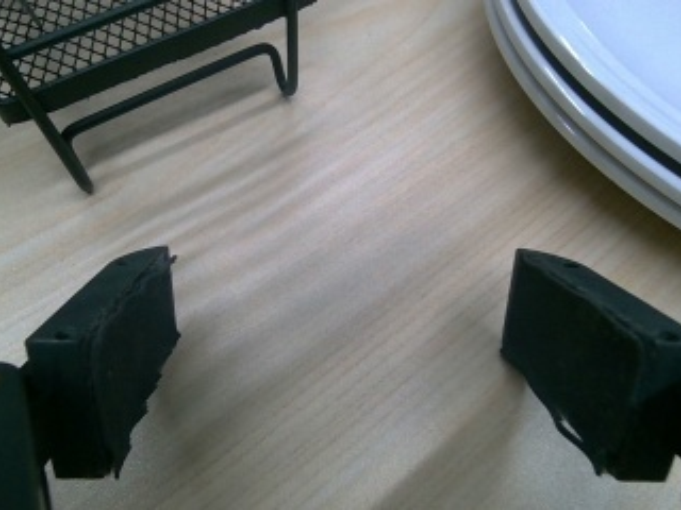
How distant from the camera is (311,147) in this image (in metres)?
0.13

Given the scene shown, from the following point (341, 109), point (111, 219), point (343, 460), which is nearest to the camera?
point (343, 460)

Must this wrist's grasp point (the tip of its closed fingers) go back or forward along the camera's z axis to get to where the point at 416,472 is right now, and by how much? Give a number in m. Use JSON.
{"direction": "back", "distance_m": 0.021}

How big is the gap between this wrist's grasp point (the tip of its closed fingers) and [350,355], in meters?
0.02

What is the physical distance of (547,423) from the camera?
100 mm

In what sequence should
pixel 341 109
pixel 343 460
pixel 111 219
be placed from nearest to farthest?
pixel 343 460 < pixel 111 219 < pixel 341 109

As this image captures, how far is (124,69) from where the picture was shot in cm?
9.8

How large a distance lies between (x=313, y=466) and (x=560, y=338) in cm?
5.2

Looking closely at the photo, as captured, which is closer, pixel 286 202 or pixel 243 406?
pixel 243 406

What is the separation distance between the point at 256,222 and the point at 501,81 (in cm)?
9.1

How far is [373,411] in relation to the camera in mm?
98

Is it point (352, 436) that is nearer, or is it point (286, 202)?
point (352, 436)

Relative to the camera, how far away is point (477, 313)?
11.1 centimetres

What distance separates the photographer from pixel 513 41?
4.93 inches

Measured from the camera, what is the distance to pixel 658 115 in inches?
4.02

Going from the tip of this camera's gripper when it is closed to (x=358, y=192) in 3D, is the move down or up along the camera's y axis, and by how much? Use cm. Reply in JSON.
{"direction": "up", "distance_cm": 2.4}

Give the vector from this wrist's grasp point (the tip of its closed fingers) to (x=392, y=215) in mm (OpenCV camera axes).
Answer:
(14, -18, 8)

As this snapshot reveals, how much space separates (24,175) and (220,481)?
9.7 cm

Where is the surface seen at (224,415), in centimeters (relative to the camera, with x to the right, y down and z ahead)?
(-2.4, 3.4, 9.5)

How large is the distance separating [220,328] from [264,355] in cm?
1.2

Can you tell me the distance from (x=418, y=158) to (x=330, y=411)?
7.3cm

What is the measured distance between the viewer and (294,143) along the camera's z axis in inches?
5.18

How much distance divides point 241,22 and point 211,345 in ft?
0.25

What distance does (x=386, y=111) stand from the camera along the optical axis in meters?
0.14

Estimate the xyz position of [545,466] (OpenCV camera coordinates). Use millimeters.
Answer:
(41, 43, 96)

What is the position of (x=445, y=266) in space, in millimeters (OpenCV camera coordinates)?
(26, 3, 116)
